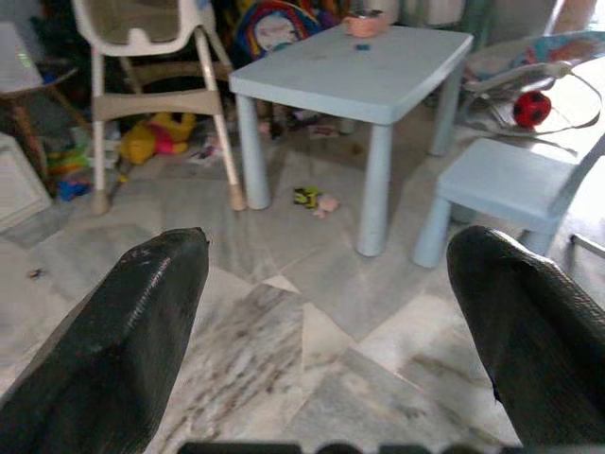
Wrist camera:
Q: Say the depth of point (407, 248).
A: The depth is 113.7 centimeters.
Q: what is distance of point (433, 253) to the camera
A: 104.4 centimeters, roughly.
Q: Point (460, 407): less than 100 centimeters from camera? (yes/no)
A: yes
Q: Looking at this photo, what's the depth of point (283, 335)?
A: I'd say 92.9 centimeters.
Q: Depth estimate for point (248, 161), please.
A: It's about 118.8 centimeters away.
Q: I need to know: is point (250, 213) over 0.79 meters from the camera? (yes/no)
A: yes
